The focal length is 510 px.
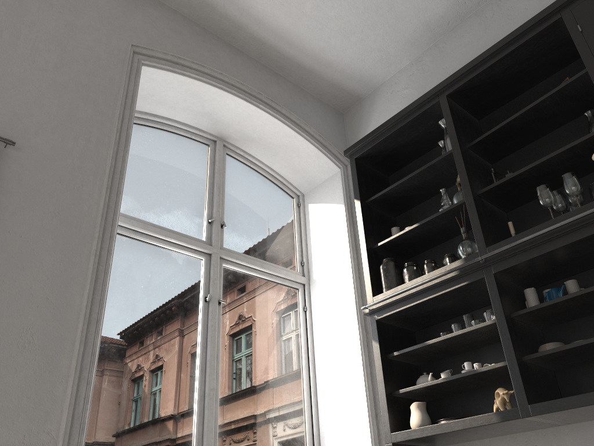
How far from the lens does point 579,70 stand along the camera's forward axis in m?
3.03

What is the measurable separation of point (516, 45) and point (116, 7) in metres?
2.49

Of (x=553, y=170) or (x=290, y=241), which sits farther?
(x=290, y=241)

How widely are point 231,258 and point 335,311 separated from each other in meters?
0.87

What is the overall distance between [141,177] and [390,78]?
2249 mm

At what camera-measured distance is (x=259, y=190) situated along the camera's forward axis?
430 centimetres

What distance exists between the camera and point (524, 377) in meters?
2.39

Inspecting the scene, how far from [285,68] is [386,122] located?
1145mm

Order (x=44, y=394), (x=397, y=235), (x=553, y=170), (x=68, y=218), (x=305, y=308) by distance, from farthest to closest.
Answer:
(x=305, y=308) → (x=397, y=235) → (x=553, y=170) → (x=68, y=218) → (x=44, y=394)

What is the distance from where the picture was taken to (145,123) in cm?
375

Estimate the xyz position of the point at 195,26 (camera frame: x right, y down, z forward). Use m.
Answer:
(-0.75, -1.49, 3.81)

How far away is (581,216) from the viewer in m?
2.31

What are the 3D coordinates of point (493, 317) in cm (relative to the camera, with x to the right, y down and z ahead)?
(103, 47, 270)

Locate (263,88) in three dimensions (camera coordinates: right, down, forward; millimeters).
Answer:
(-263, -1094, 4058)

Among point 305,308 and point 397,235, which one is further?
point 305,308

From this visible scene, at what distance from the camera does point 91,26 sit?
312 cm

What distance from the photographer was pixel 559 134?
300 centimetres

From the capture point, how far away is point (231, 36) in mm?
3957

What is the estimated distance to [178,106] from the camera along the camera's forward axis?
378cm

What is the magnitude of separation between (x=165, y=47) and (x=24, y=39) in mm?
945

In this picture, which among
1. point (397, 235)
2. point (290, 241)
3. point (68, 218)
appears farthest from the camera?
point (290, 241)

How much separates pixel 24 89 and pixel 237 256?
1744 mm

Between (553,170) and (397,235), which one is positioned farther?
(397,235)
